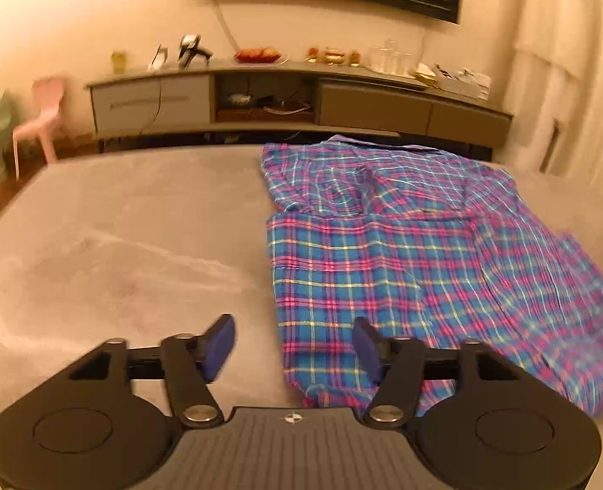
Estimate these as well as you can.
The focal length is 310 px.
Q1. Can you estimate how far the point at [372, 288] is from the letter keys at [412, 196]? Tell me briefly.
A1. I can't see the letter keys here.

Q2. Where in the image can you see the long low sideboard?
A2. [297, 97]

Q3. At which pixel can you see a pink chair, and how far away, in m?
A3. [45, 114], 1.23 m

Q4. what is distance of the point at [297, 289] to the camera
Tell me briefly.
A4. The z-distance from the camera to the point at [297, 289] is 0.20 m.

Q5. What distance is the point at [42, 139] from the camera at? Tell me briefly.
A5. Along the camera's viewing axis, the point at [42, 139] is 1.18 m out.

